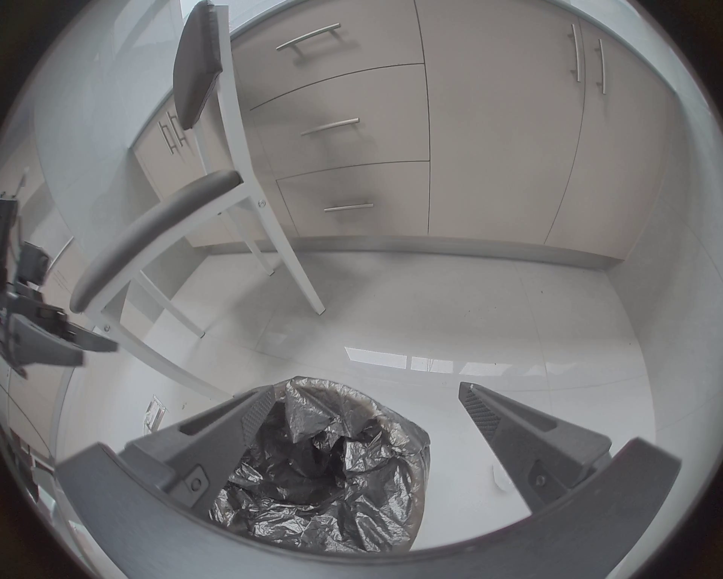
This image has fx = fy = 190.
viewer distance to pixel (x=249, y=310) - 64 cm
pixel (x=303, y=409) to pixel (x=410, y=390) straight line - 29 cm
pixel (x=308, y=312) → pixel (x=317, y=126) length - 52 cm
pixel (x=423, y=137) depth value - 36 cm
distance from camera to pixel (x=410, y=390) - 40 cm
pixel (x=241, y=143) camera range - 24 cm
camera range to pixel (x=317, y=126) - 39 cm
